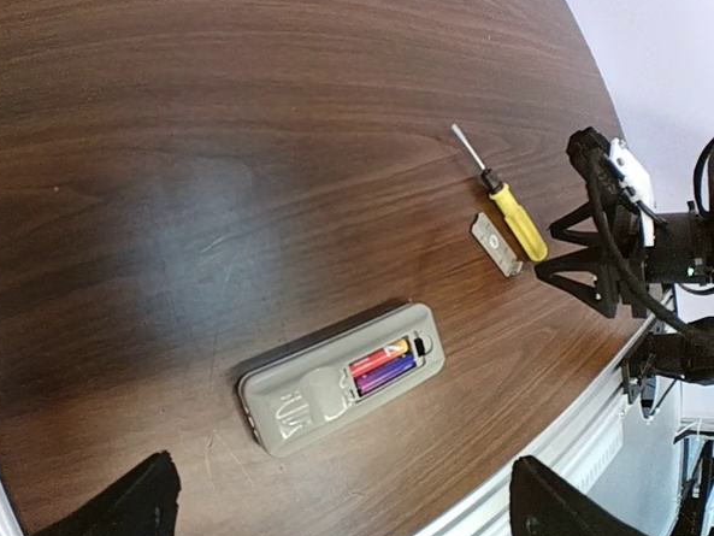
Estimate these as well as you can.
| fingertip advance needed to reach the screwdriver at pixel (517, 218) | 0.255 m |
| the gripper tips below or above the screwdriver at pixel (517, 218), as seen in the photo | below |
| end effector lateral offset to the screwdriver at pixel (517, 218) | right: 0.149 m |
